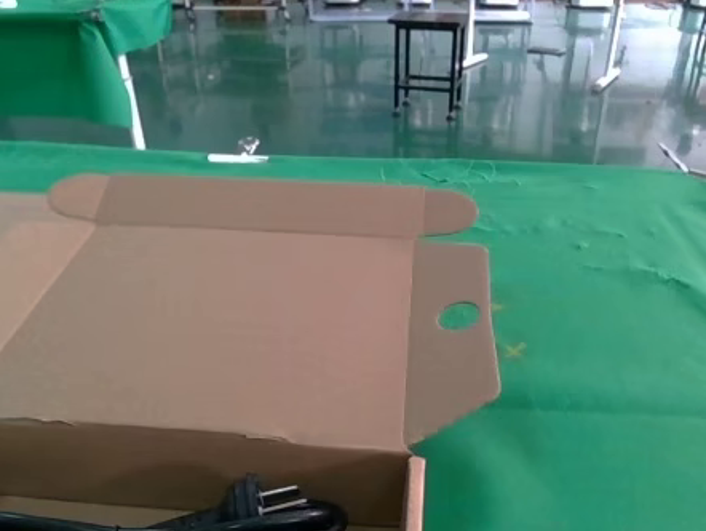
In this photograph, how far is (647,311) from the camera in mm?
456

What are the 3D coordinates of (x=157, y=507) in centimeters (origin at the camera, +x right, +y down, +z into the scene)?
(-10.0, 12.4, 31.7)

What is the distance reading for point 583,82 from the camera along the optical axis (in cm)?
335.4

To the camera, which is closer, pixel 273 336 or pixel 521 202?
pixel 273 336

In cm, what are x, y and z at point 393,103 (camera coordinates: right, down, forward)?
(19.2, -75.4, 295.3)

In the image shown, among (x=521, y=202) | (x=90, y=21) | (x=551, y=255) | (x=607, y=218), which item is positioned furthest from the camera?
(x=90, y=21)

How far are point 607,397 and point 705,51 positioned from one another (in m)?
4.219

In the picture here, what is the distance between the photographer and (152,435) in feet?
0.985

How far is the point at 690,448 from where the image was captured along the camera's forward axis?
341mm

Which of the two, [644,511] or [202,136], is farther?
[202,136]

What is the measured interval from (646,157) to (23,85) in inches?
87.74

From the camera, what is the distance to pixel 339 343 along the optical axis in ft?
1.120

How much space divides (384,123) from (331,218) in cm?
259.1

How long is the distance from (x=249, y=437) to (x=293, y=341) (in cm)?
6.7

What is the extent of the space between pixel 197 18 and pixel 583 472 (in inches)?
216.43

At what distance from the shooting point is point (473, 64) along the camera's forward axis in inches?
141.45

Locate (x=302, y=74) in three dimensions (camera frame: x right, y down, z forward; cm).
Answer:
(-29.3, -112.1, 375.0)

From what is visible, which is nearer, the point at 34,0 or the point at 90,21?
the point at 90,21

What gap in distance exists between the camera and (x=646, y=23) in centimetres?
445.1

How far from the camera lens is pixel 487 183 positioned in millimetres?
674

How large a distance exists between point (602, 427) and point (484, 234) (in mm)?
251

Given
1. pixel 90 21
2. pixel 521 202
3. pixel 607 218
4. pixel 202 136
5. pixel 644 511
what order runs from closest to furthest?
pixel 644 511
pixel 607 218
pixel 521 202
pixel 90 21
pixel 202 136

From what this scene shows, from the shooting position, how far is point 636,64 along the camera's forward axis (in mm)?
3631
